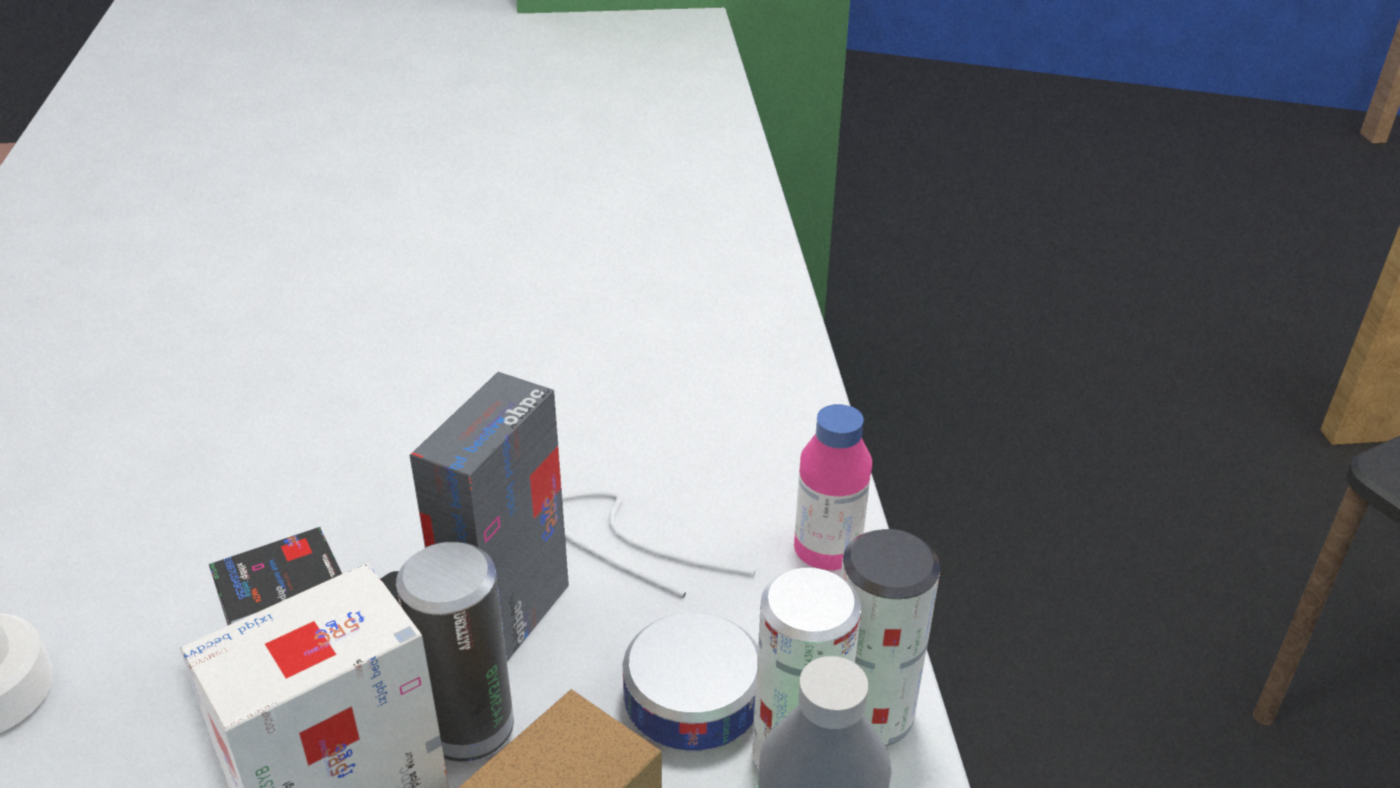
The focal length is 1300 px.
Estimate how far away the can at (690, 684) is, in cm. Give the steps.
Real size: about 8.5 cm
Endpoints: (690, 613), (690, 751)
Apparent size = 751 - 613 = 138 px
Depth = focal length * real size / apparent size = 1300 * 8.5 / 138 = 80.1 cm
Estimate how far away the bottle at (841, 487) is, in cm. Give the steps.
Real size: about 4.6 cm
Endpoints: (798, 484), (868, 490)
Apparent size = sqrt((868 - 798)^2 + (490 - 484)^2) = 70 px
Depth = focal length * real size / apparent size = 1300 * 4.6 / 70 = 85.4 cm
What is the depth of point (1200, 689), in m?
1.864
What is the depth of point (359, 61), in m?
1.553
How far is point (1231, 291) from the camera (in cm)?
270.0
